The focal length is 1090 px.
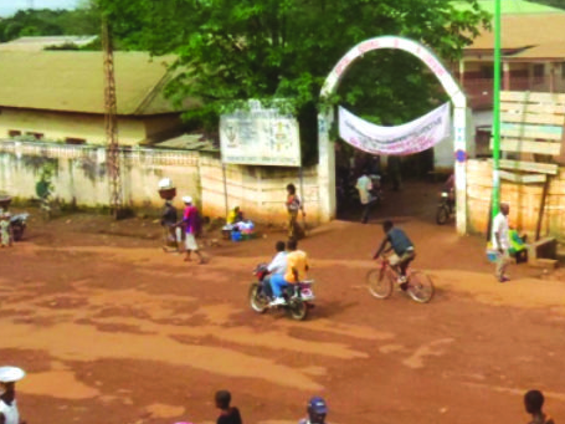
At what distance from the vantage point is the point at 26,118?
112 feet

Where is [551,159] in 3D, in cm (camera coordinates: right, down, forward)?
(557, -108, 2226)

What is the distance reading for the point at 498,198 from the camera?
20884 mm

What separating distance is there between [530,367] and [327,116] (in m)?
11.1

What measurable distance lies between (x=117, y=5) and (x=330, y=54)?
5.40 meters

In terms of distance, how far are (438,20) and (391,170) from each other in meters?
5.36

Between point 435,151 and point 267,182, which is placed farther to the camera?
point 435,151

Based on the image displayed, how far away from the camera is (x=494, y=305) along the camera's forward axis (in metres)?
16.9

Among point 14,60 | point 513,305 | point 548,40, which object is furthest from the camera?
point 548,40

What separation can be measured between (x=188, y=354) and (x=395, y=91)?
1173cm

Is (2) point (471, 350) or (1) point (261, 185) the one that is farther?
(1) point (261, 185)

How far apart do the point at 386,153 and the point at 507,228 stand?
4.65 m

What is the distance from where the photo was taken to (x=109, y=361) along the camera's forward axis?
15010mm

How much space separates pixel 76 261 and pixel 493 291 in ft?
30.5

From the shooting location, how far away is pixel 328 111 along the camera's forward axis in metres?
23.7

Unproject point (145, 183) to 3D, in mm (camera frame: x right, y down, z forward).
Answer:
(-3447, -730, 27707)

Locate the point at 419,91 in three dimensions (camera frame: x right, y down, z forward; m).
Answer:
(3.21, -2.83, 25.39)

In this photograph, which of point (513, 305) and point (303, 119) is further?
point (303, 119)

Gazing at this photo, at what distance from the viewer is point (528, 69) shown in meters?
49.1

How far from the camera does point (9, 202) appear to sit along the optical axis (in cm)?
2693

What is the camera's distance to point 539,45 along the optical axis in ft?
161

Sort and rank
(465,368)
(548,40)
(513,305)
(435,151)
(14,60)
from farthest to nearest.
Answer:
(548,40) → (14,60) → (435,151) → (513,305) → (465,368)

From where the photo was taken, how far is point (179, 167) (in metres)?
26.8
